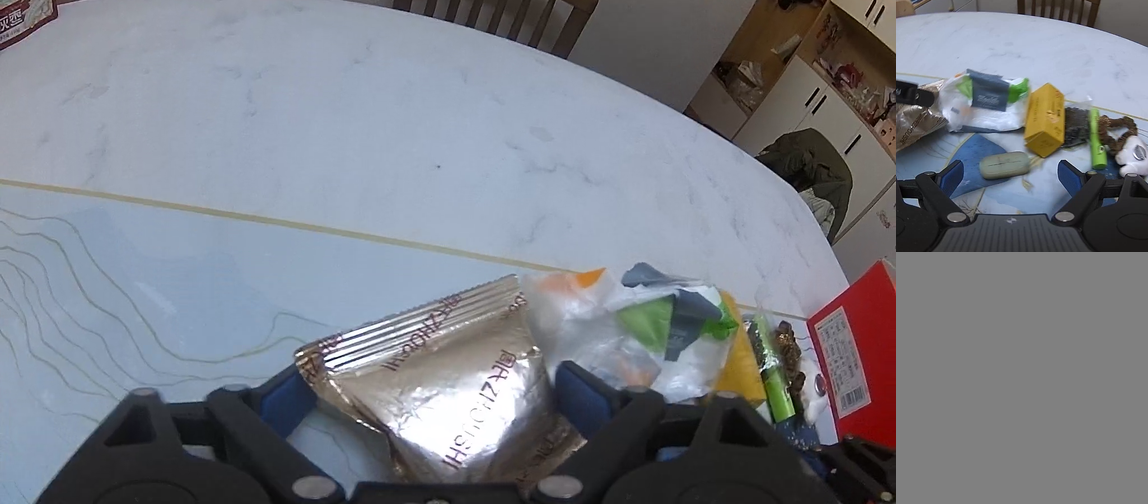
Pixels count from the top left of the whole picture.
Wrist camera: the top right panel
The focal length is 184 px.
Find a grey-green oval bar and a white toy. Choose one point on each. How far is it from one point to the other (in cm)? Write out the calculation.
Grey-green oval bar: at (1004, 168), depth ~ 18.1 cm
White toy: at (1134, 156), depth ~ 17.2 cm
Gap in the image plane ~ 14.8 cm
Depth gap = 18.1 - 17.2 = 0.9 cm
Distance = sqrt(gap in the image plane**2 + depth gap**2) = sqrt(14.8**2 + 0.9**2) = 14.8 cm
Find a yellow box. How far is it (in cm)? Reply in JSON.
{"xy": [1046, 117], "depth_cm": 18.6}
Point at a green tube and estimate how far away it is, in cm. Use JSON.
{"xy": [1097, 141], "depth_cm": 19.5}
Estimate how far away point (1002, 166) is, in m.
0.181
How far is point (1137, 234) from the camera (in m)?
0.039
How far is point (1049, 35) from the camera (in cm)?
37.7
